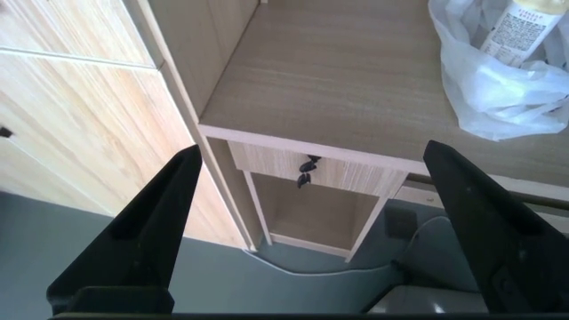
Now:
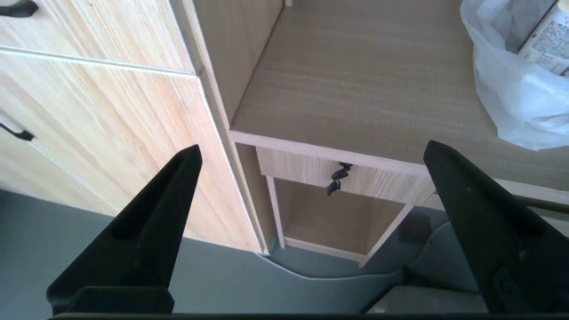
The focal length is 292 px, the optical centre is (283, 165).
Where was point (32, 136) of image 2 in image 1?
[10, 133]
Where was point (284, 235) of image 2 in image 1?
[270, 230]
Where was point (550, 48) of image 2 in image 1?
[508, 40]
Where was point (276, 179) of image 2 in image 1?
[253, 173]
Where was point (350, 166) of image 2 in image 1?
[318, 159]
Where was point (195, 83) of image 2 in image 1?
[156, 76]
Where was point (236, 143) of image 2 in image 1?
[208, 137]
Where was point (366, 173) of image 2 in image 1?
[335, 166]
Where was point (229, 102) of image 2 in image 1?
[197, 96]
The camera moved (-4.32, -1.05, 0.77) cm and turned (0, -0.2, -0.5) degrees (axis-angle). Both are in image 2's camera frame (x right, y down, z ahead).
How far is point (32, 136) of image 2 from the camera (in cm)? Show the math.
Same point in image 1: (10, 133)
Lens distortion: small
Without the rotation = (10, 133) rotated by (0, 0.2, 0.5) degrees = (12, 131)
Disparity in x = 12 - 32 = -20 px
Pixels from centre = 12 - 283 = -271 px
Depth = (focal length × move right - pixels from centre × move ahead) / disparity = (292 × (-4.32) - (-271) × 0.77) / (-20) = (-1261.44 - (-208.67)) / (-20) = -1052.77 / (-20) = 52.6 cm
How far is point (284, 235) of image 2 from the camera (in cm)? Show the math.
Same point in image 1: (270, 230)
Lens distortion: small
Without the rotation = (270, 230) rotated by (0, 0.2, 0.5) degrees = (270, 230)
Disparity in x = 270 - 284 = -14 px
Pixels from centre = 270 - 283 = -13 px
Depth = (focal length × move right - pixels from centre × move ahead) / disparity = (292 × (-4.32) - (-13) × 0.77) / (-14) = (-1261.44 - (-10.01)) / (-14) = -1251.43 / (-14) = 89.4 cm
